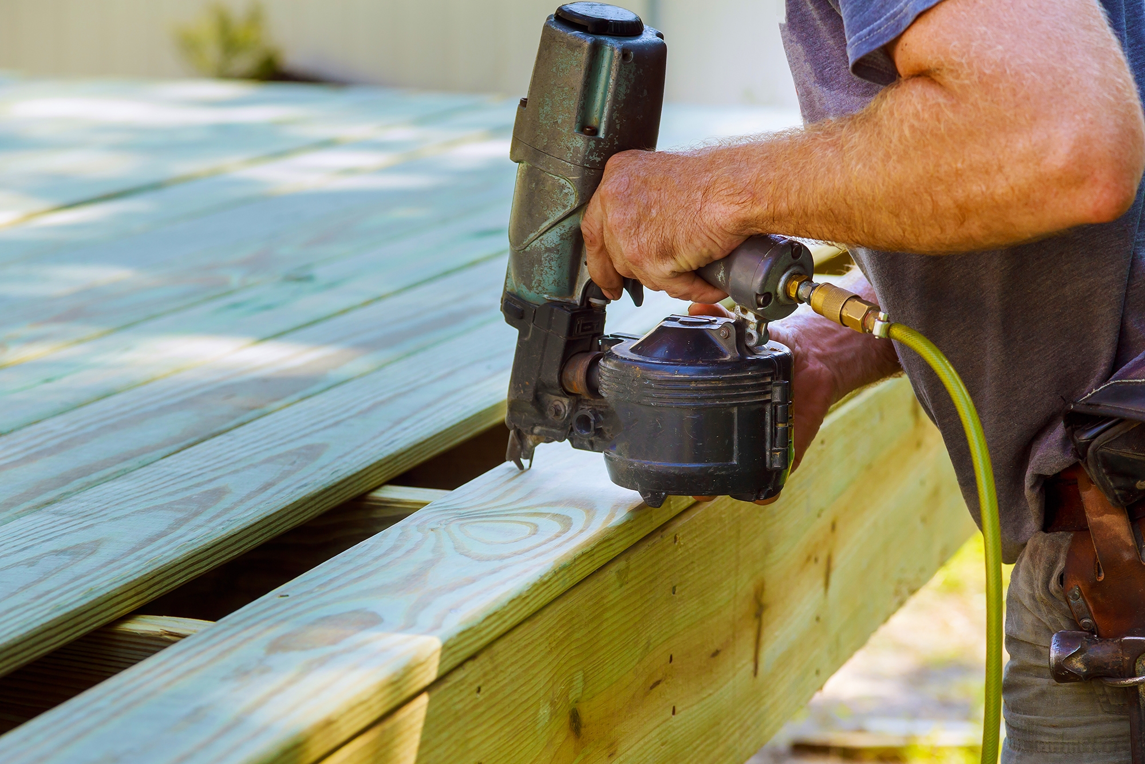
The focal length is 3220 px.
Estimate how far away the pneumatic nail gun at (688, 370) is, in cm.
197.4
